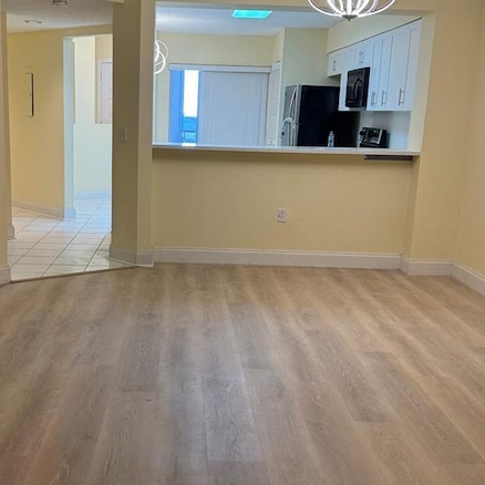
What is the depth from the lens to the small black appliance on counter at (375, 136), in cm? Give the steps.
Opposite edges: (357, 137), (388, 137)
Actual size parallel to the image plane ~ 30.5 cm
Size in pixels = 388 - 357 = 31 px
Focal length ~ 590 px
Depth = focal length * actual size / size in pixels = 590 * 30.5 / 31 = 580.5 cm
